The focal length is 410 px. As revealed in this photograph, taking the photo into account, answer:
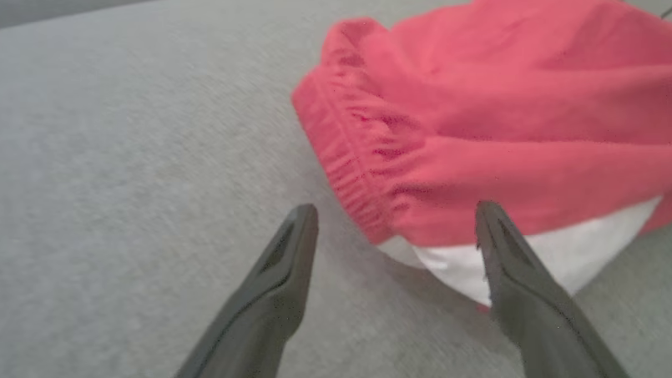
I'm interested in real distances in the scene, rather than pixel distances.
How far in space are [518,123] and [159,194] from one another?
0.14 metres

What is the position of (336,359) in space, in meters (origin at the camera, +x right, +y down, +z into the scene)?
(0.000, 0.055, 0.133)

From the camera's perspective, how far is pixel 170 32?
11.02 inches

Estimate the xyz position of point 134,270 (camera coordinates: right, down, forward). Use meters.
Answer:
(-0.068, 0.028, 0.149)

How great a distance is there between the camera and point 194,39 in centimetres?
27.3

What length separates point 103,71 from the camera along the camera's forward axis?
0.24 meters

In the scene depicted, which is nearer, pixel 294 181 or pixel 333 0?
pixel 294 181

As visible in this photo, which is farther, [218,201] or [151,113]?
[151,113]

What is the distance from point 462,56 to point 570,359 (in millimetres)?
160

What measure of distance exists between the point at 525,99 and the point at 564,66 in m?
0.04

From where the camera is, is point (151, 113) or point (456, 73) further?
point (151, 113)

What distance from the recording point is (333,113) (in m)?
0.15

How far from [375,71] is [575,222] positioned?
0.10 meters

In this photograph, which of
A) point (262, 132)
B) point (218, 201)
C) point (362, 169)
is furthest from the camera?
point (262, 132)

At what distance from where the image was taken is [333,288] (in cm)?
14.9

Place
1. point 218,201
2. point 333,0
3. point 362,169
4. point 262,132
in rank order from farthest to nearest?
point 333,0, point 262,132, point 218,201, point 362,169

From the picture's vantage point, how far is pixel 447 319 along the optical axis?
145 millimetres

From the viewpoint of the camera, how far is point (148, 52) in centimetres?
25.8

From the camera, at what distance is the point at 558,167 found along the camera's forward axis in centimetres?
13.5

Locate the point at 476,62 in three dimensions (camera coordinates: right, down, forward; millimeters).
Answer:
(65, -60, 183)

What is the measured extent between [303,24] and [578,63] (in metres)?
0.20

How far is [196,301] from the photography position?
143 mm

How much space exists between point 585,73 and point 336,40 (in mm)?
109
